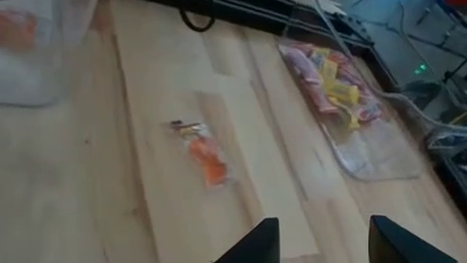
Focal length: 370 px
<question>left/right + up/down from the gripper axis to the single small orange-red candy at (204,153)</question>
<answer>Left by 7.4 cm / down by 4.4 cm.</answer>
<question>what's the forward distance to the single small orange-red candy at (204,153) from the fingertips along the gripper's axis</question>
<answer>20.2 cm.</answer>
